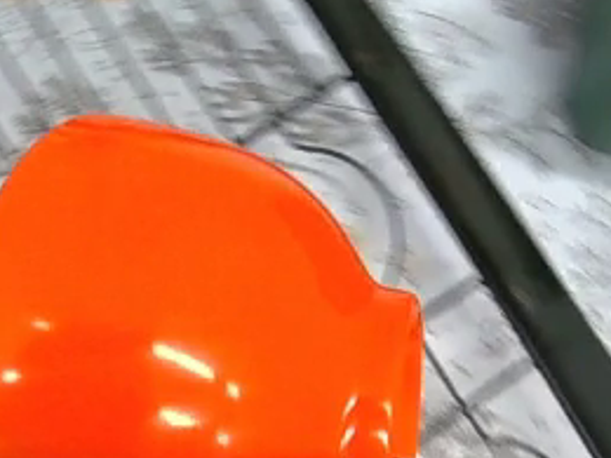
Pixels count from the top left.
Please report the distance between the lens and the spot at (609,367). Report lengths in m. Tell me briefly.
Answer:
About 0.305 m from the camera.
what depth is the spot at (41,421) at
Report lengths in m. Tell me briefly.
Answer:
The spot at (41,421) sits about 0.116 m away.
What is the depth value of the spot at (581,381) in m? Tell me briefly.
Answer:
I'd say 0.322 m.
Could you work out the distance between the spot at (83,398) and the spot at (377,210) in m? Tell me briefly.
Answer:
That's roughly 0.262 m.
